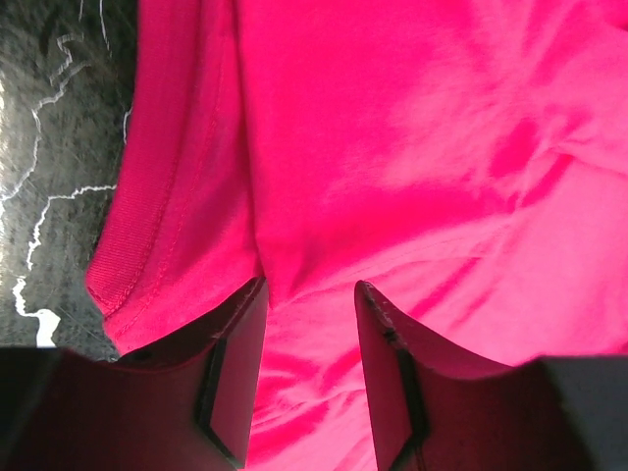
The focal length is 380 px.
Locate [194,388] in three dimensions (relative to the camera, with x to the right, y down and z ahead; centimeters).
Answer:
(-2.1, 2.5, 6.5)

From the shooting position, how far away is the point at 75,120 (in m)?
0.125

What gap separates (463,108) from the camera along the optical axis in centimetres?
18.3

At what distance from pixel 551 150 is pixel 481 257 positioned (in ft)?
0.255

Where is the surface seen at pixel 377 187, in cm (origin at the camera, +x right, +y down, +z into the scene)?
(2.9, -2.4, 18.1)

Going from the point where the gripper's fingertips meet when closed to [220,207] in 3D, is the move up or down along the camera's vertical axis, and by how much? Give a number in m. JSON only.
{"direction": "up", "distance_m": 0.032}

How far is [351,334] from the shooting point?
230 mm

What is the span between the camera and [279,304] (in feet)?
0.581

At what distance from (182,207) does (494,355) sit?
0.296 metres

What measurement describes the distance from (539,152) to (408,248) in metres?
0.102

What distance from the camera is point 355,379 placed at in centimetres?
24.4

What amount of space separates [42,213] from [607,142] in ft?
1.041

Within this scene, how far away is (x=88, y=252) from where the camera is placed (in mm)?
146

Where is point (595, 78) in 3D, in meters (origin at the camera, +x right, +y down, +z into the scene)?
(0.157, -0.090, 0.212)

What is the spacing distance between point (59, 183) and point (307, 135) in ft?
0.303

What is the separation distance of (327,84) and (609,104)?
19.2 cm

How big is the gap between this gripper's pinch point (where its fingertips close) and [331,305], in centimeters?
6.6

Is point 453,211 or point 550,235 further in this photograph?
point 550,235

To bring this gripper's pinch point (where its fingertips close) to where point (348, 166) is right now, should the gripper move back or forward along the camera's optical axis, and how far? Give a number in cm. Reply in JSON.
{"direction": "forward", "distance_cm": 2.2}

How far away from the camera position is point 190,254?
0.519ft

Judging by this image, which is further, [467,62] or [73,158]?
[467,62]

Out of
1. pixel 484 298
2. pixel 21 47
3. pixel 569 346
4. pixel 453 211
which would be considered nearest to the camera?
pixel 21 47

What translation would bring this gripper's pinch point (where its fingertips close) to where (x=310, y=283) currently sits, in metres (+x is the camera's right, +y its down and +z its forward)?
(0.000, 0.001, 0.028)

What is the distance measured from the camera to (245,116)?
0.147 metres

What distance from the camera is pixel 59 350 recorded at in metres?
0.037

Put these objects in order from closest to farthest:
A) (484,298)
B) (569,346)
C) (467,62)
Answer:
(467,62), (484,298), (569,346)
